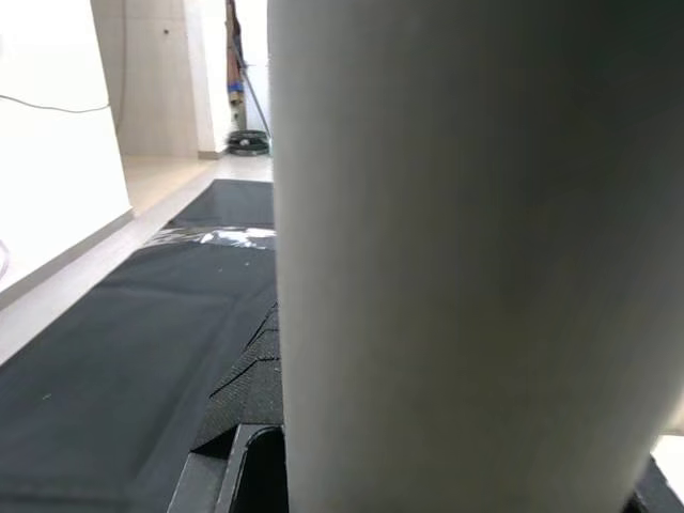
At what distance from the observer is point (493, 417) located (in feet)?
0.17

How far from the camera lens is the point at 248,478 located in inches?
2.42

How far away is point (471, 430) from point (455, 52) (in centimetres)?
4.2

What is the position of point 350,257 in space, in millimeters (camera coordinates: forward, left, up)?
(46, -1, -1)

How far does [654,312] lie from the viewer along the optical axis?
45 mm

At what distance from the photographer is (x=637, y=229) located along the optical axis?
40mm

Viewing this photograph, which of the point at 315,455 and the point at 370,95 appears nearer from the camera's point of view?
the point at 370,95

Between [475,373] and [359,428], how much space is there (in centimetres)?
1.7

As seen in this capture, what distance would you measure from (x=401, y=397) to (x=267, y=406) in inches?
0.93

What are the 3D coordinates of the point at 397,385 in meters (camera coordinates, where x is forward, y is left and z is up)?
(0.051, -0.006, -0.016)

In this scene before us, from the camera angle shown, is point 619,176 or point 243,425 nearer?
point 619,176

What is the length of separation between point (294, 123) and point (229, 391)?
0.141 ft

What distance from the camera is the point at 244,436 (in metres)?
0.06

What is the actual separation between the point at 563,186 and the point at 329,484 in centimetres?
4.9

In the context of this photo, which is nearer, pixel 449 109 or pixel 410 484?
pixel 449 109

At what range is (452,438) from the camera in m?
0.05

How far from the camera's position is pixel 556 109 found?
36 millimetres

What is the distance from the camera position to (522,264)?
0.04 meters

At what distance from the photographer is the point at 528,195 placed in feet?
0.13

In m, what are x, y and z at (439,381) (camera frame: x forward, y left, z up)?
(0.049, -0.011, -0.015)
